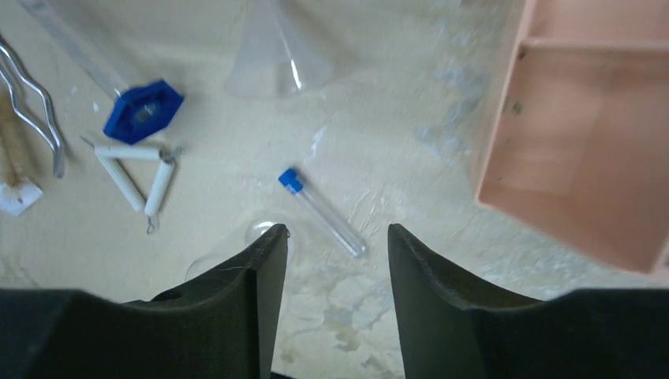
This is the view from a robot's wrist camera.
### Tell me how far into the scene the spot at pixel (538, 148) sits, measured from the camera.
Approx. 206 millimeters

### distance camera the spot at pixel (173, 285)
Approx. 323 millimeters

### Which is nearer to us in this shot, the spot at pixel (502, 328) or the spot at pixel (354, 291)?
The spot at pixel (502, 328)

